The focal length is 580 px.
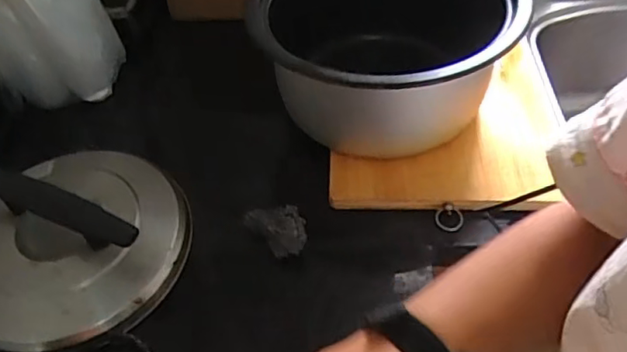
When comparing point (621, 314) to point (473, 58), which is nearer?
point (621, 314)

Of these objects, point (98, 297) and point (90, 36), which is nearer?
point (98, 297)

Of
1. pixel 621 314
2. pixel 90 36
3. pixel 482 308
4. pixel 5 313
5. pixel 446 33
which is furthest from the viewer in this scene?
pixel 446 33

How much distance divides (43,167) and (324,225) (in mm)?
377

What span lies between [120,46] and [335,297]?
1.658 feet

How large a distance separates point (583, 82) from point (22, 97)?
3.231 feet

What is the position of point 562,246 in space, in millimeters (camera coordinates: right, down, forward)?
(137, 39, 331)

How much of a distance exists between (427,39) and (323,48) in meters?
0.169

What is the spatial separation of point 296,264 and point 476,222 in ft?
0.713

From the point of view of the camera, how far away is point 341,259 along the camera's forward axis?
680mm

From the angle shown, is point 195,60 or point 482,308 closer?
point 482,308

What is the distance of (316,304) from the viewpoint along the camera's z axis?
0.686 metres

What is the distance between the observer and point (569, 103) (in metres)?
1.157

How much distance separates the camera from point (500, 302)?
1.105 ft

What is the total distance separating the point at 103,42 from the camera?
81.4 cm

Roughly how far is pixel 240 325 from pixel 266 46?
1.075ft

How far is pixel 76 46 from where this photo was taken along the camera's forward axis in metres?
0.780

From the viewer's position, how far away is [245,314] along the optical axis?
0.688m

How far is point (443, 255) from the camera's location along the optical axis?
692 mm

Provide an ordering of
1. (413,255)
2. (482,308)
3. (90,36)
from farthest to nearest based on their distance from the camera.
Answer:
(90,36)
(413,255)
(482,308)

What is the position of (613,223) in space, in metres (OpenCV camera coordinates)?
(0.155, 0.025, 0.310)

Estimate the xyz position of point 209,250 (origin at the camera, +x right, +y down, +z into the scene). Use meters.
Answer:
(-0.127, 0.091, 0.696)

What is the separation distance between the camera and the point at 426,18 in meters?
0.914
